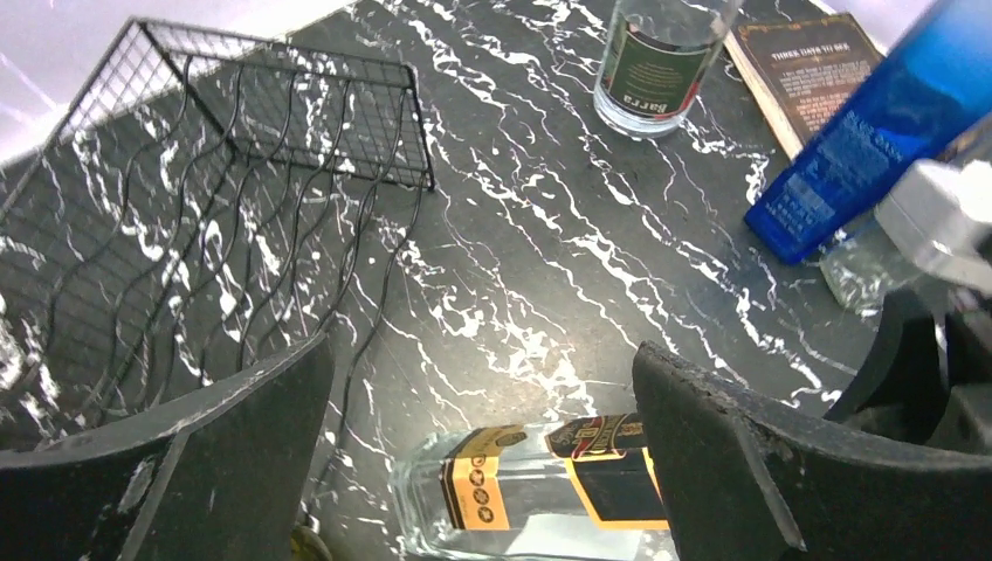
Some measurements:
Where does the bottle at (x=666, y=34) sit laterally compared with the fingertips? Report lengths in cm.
13.7cm right
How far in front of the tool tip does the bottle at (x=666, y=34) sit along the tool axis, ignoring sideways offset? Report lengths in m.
approx. 0.304m
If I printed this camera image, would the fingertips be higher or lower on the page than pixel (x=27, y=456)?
higher
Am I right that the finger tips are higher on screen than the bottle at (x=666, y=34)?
no
